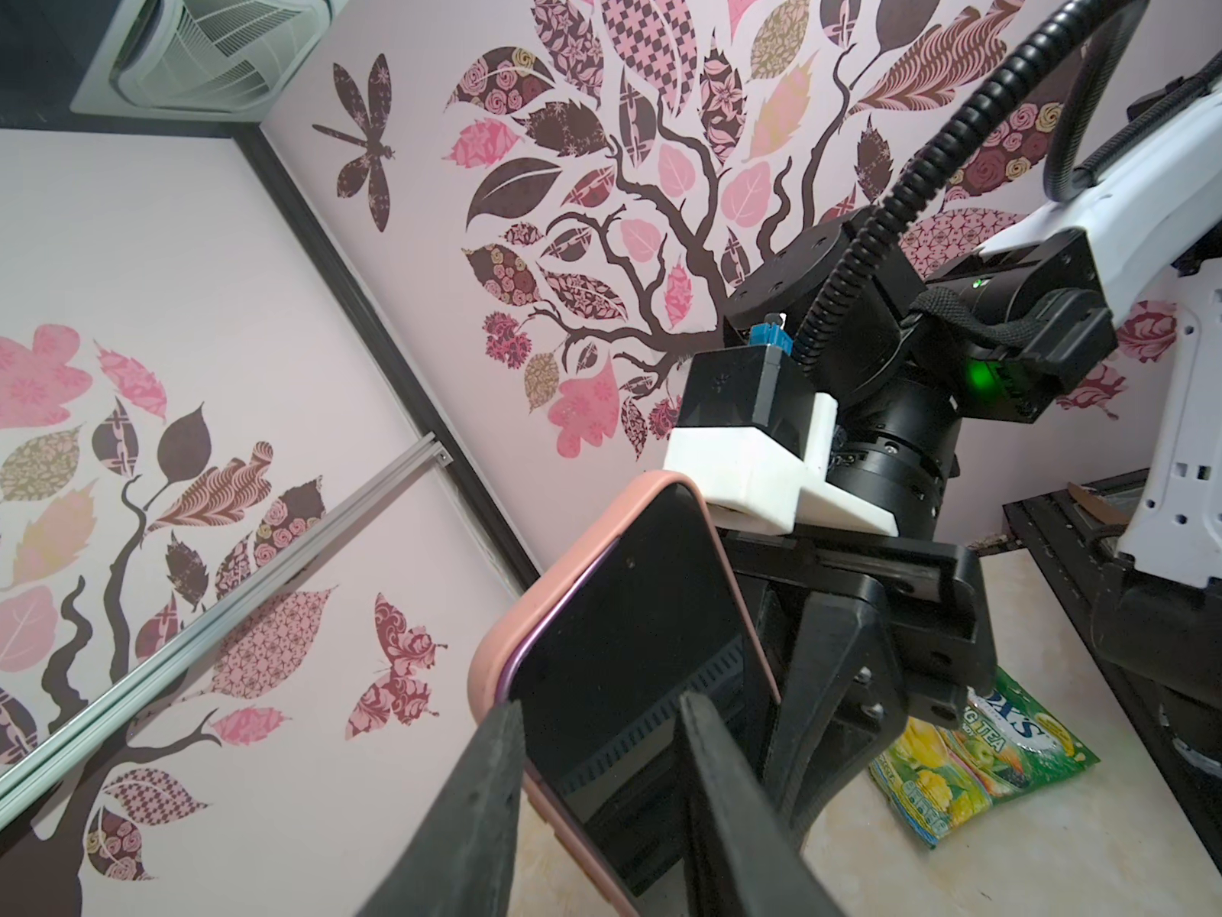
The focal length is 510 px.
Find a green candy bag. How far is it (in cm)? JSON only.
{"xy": [944, 775], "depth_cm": 42.2}
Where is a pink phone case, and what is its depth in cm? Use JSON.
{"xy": [547, 594], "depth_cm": 10.7}
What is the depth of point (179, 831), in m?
0.499
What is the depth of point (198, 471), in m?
0.601
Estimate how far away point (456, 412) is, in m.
0.890
